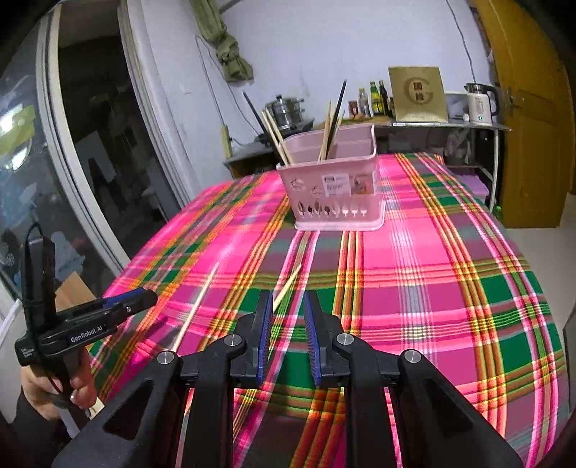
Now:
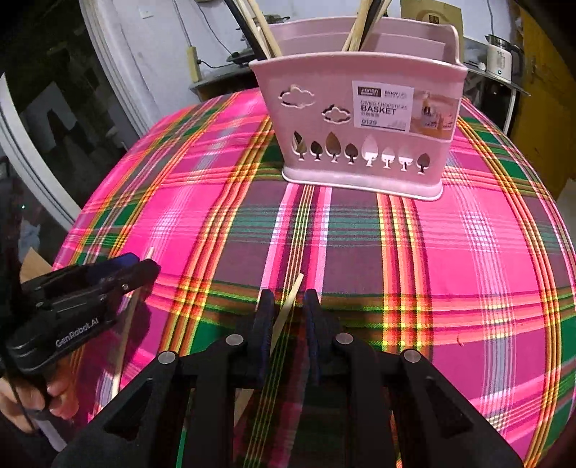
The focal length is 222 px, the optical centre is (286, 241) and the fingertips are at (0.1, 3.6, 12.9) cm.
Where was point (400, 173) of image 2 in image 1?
[354, 218]
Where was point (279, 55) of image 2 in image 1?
[291, 161]
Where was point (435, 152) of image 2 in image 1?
[367, 203]
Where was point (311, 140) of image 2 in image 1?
[307, 206]
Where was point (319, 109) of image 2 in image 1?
[309, 189]
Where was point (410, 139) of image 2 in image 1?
[354, 199]
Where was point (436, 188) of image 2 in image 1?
[376, 222]
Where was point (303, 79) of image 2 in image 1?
[300, 175]
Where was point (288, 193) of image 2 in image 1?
[296, 237]
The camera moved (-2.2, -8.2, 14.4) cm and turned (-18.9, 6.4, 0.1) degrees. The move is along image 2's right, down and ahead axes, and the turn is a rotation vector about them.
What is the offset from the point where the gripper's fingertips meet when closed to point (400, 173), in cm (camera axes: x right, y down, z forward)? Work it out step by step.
Same point in image 1: (354, 218)
Lens distortion: too large to triangulate
Depth by eye ~ 14.7 cm
Right of the camera ~ 8.6 cm
Down from the camera ~ -5.1 cm
Offset = (right, down, depth) - fingertips = (8.6, -5.1, 14.7) - (0.1, 3.6, 12.9) = (8.5, -8.7, 1.8) cm
Between the fingers? no
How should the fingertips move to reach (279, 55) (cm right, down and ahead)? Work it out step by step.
Same point in image 1: (291, 161)
Lens distortion: too large to triangulate
Depth by eye ~ 12.9 cm
Right of the camera ~ -0.6 cm
Down from the camera ~ -14.7 cm
Offset = (right, down, depth) - fingertips = (-0.6, -14.7, 12.9) - (0.1, 3.6, 12.9) = (-0.7, -18.3, 0.0) cm
Between the fingers? no
